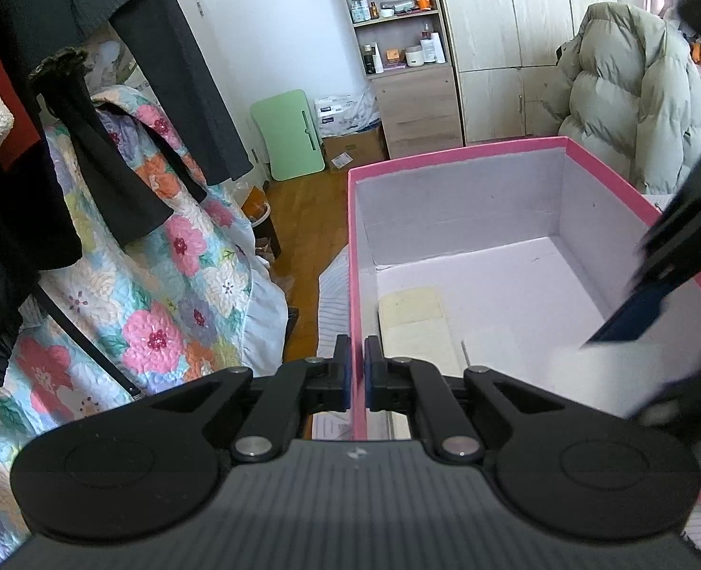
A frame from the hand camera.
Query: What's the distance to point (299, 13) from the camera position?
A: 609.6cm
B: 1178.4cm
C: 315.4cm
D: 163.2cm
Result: D
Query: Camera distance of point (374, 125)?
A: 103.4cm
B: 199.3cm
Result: B
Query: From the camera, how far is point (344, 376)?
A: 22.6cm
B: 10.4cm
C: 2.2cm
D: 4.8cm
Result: B
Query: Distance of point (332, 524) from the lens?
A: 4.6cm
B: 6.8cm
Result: A
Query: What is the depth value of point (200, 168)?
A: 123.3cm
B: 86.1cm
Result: B
